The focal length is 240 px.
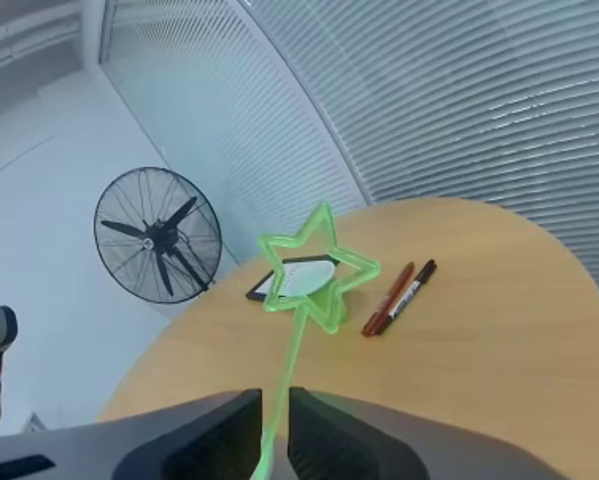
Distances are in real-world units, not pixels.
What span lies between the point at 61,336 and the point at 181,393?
1.47m

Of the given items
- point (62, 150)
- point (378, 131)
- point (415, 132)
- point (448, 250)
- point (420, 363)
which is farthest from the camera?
point (62, 150)

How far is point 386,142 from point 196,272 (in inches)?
46.23

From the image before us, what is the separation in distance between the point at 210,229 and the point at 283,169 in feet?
1.75

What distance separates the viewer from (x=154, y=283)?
1232 mm

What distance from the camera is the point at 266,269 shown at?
0.69 m

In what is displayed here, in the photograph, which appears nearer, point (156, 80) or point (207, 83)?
point (207, 83)

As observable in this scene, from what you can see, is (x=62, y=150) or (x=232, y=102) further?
(x=62, y=150)

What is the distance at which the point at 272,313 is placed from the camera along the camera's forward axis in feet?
1.47

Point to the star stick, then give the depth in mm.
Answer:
[294, 344], 335 mm

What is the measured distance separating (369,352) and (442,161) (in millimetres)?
583

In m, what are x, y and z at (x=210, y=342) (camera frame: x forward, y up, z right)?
(0.469, -0.222, -0.193)

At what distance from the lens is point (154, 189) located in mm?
1111

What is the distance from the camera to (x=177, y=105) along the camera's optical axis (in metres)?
1.06

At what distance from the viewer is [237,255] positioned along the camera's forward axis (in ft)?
5.25

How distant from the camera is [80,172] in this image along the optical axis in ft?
3.95

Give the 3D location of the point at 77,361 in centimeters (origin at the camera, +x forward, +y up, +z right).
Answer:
(103.3, -74.2, -141.3)

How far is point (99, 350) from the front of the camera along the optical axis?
1.13 metres
